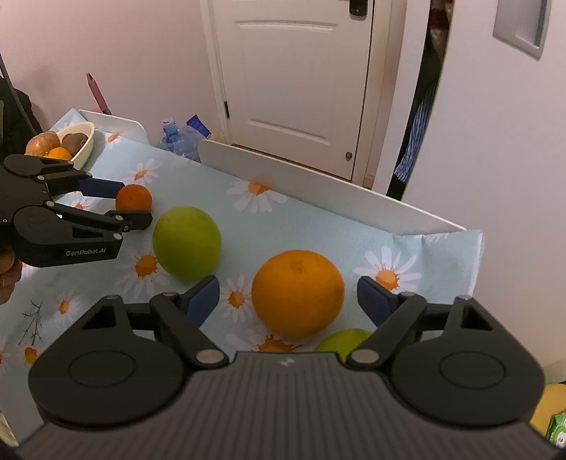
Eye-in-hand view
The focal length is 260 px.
Q: Next, the distance between the lime at (x=342, y=340) and the big orange at (x=298, y=293).
A: 0.037m
Q: Which one is closer up, the surface at (x=289, y=402) or the lime at (x=342, y=340)?
A: the surface at (x=289, y=402)
Q: What's the camera's distance to the big orange at (x=298, y=293)?
A: 0.145m
